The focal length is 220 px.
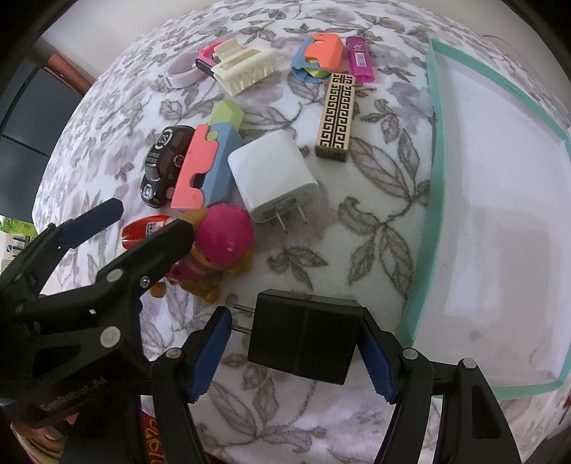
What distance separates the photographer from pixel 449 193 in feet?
0.318

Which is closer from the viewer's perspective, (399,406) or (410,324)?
(399,406)

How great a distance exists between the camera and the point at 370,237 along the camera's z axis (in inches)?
4.12

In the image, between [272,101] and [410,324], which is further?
[272,101]

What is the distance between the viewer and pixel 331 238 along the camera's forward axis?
0.108 meters

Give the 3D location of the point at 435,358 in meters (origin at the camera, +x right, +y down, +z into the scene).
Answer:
(0.079, 0.058, 0.089)

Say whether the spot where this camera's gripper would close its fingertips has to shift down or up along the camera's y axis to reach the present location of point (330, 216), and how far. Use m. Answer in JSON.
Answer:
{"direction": "up", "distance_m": 0.054}

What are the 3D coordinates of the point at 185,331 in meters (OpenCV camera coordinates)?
(-0.063, 0.049, 0.118)

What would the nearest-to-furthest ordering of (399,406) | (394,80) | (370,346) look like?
(399,406) < (370,346) < (394,80)

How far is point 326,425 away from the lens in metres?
0.096

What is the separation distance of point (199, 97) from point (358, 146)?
13.6 cm

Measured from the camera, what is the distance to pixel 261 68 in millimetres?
117

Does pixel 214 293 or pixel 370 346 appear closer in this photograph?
pixel 370 346

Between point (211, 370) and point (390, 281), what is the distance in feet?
0.303

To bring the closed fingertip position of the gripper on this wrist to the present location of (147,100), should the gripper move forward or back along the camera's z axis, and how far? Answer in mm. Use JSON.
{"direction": "forward", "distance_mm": 27}

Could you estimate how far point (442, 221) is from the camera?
3.79 inches

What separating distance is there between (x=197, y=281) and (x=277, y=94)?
0.133m

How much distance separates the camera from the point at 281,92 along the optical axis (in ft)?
0.407

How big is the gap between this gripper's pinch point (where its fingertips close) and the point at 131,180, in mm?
164

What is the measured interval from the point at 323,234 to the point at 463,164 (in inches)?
4.03

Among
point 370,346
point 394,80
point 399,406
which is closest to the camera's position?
point 399,406

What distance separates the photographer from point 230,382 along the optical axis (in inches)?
4.30

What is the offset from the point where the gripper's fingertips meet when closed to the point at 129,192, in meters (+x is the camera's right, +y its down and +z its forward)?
(-0.133, -0.085, 0.011)

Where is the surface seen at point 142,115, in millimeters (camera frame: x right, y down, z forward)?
(-148, -137, 153)

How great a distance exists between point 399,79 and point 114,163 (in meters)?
0.260

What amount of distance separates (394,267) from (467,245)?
0.154 feet

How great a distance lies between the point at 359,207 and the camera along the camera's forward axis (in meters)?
0.107
